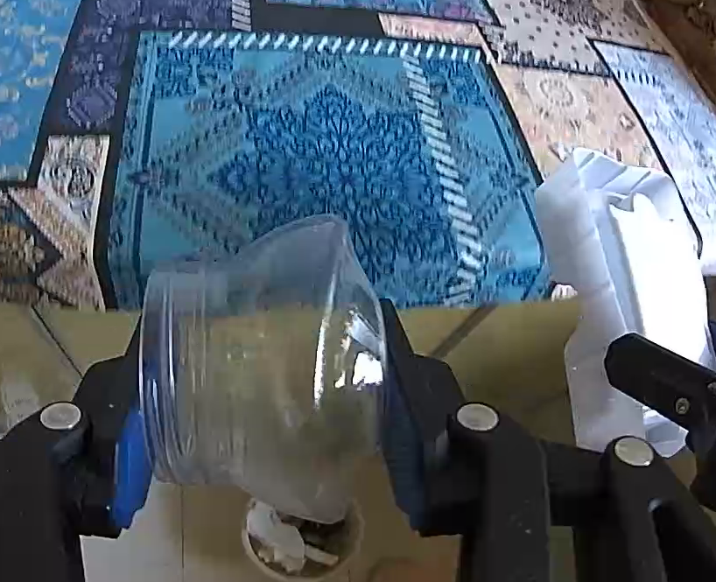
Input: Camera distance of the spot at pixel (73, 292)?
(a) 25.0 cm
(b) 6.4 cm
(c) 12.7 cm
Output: a
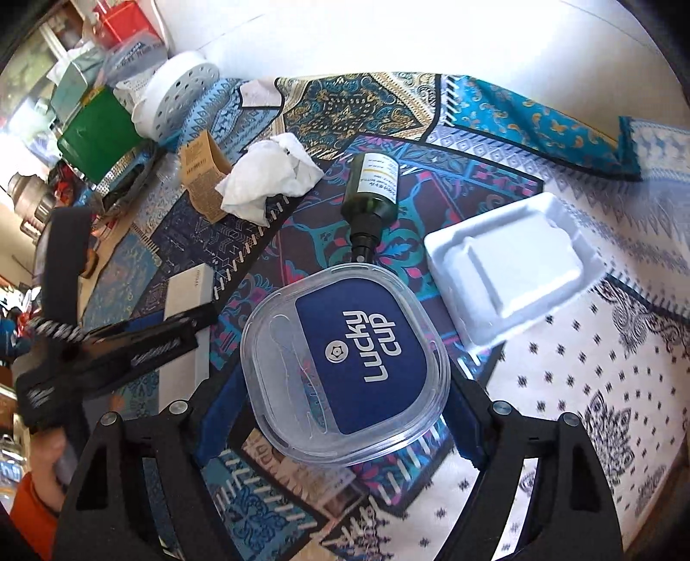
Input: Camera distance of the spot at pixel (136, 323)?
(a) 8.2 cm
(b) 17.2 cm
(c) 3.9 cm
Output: b
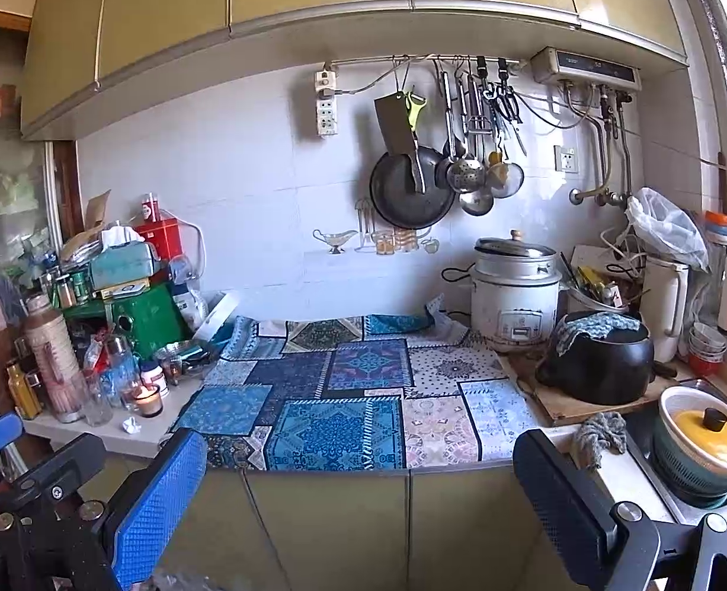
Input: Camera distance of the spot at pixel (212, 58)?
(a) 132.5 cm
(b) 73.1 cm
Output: b
